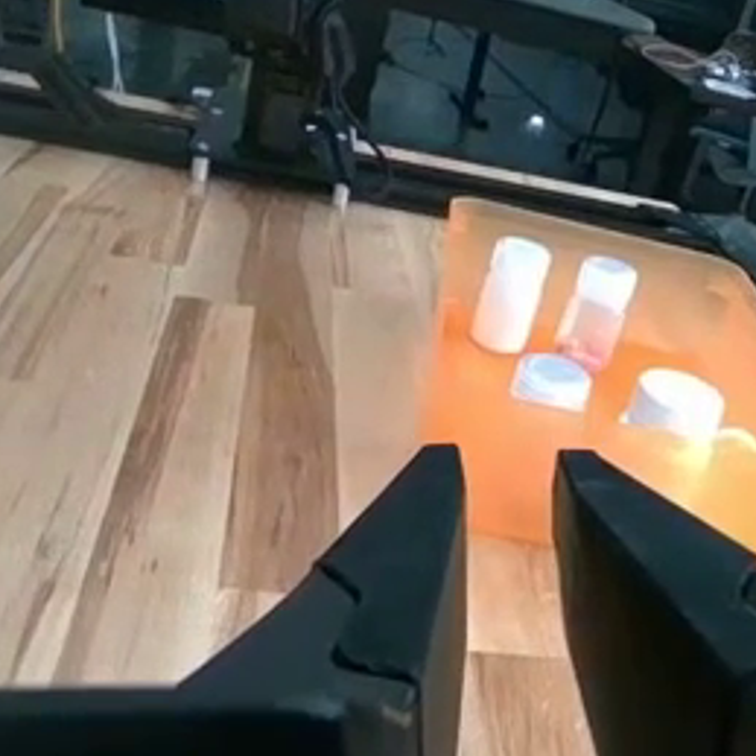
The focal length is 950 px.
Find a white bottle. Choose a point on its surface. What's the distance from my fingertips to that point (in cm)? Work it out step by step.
Where the fingertips would meet: at (521, 481), depth ≈ 10.9 cm
White bottle: at (521, 258), depth ≈ 52.5 cm
Forward = object depth - fingertip depth = 52.5 - 10.9 = 41.6 cm
Right of the fingertips ≈ 4.0 cm
Down from the fingertips ≈ -5.3 cm
Distance = √(forward² + right² + down²) = √(41.6² + 4.0² + (-5.3)²) = 42.1 cm
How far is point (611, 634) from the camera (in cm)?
8.2
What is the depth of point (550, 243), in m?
0.60
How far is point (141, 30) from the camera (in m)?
1.28
